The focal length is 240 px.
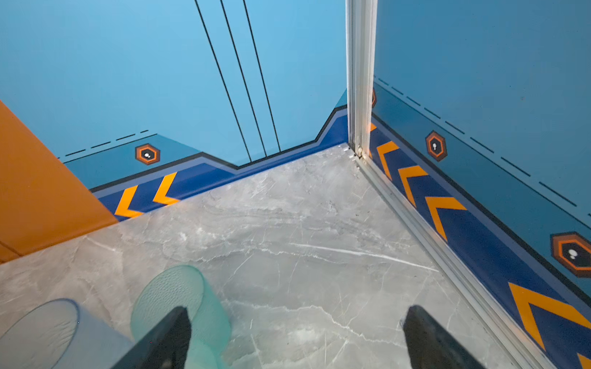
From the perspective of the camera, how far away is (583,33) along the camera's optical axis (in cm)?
18.7

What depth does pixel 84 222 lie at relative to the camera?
539 millimetres

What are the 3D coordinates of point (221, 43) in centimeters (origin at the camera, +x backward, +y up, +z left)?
(-41.9, 22.8, 12.7)

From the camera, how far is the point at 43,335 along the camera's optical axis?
0.271 m

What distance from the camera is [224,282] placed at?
0.398m

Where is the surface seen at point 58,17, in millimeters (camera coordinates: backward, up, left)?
(-341, 218, 330)

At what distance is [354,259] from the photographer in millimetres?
386

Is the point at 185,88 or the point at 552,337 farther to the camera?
the point at 185,88

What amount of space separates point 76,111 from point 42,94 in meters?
0.044

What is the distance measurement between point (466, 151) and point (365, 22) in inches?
10.79

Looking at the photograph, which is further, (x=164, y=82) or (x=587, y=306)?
(x=164, y=82)

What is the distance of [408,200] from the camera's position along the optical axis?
505 mm

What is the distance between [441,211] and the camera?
1.369 ft

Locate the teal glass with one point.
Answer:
(179,300)

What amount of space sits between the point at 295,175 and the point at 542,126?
39.5 centimetres

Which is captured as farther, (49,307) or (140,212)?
(140,212)

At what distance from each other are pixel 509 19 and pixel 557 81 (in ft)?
0.239

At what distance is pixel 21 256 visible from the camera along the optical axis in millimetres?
513
